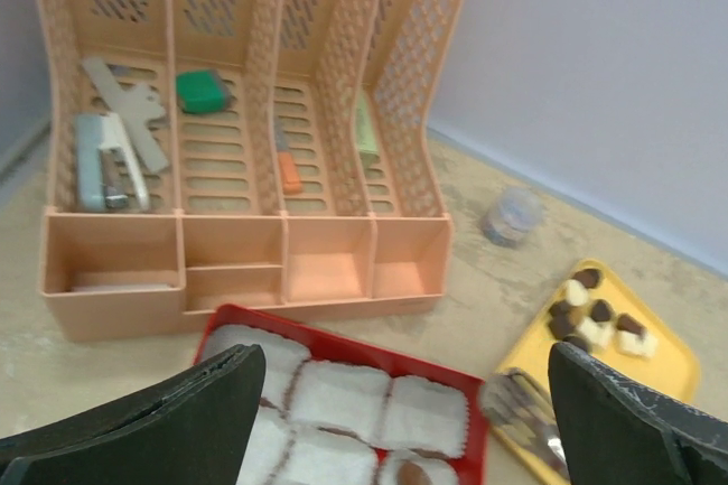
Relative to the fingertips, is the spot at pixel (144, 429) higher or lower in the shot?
Lower.
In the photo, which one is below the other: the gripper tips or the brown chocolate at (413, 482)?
The brown chocolate at (413, 482).
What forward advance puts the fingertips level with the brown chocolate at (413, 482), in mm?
65 mm.
